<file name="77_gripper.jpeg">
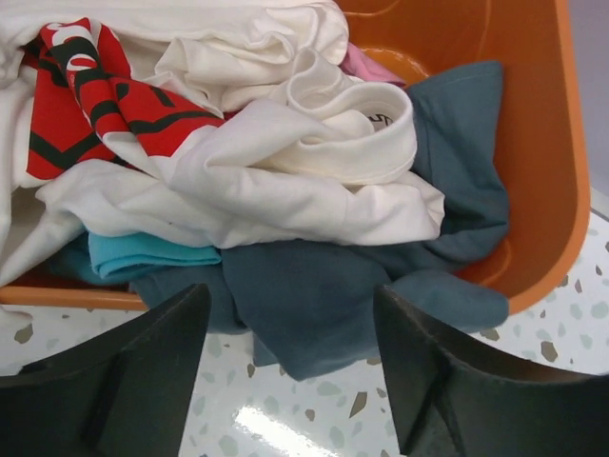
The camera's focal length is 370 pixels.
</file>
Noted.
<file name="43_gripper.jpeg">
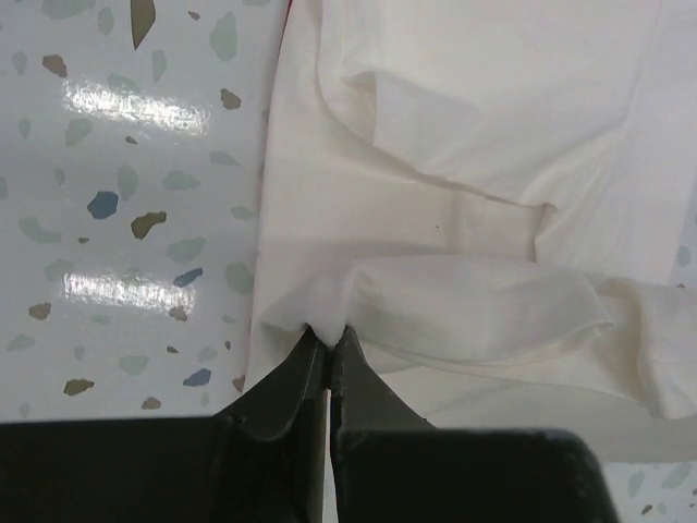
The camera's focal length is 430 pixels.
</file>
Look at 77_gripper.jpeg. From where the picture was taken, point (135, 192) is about 16 centimetres away.
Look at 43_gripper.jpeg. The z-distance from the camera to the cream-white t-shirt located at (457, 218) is 24 centimetres.
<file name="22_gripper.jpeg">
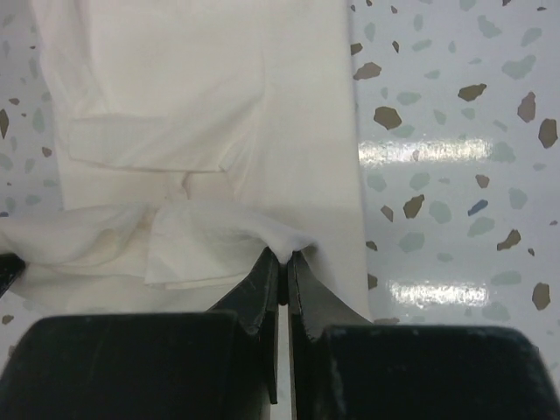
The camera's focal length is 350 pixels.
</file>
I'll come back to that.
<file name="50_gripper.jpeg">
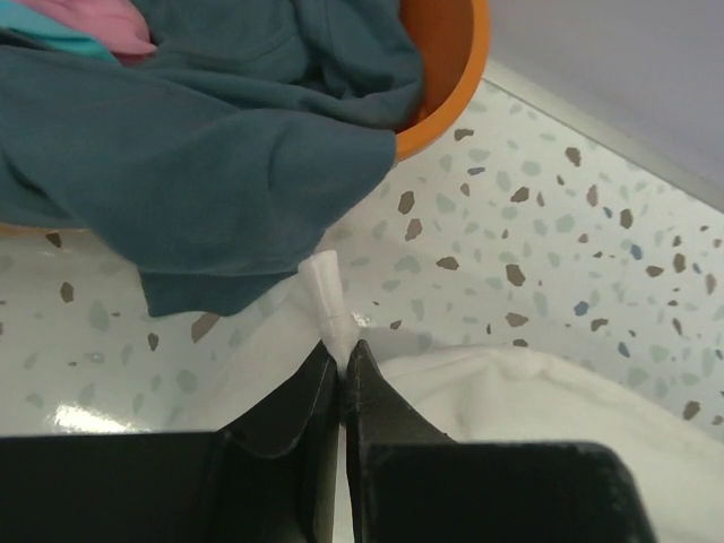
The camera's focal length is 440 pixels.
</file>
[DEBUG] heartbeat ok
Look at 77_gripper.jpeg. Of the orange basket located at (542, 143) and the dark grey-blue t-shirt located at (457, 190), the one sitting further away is the dark grey-blue t-shirt.
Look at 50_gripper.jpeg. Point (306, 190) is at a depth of 18 centimetres.
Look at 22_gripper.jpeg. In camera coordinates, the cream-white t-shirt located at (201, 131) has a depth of 28 centimetres.
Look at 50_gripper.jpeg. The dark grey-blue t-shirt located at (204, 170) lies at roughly 16 centimetres from the camera.
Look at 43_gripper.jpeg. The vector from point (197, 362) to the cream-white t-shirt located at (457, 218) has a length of 17 centimetres.
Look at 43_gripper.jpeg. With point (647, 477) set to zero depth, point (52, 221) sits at -10 centimetres.
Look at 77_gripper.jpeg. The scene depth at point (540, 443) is 5 centimetres.
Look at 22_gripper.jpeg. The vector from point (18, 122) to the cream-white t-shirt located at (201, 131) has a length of 18 centimetres.
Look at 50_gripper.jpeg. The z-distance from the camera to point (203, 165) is 15 centimetres.
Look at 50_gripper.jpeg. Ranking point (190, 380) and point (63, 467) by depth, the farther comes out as point (190, 380).
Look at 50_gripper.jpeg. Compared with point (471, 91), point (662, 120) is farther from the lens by 21 centimetres.
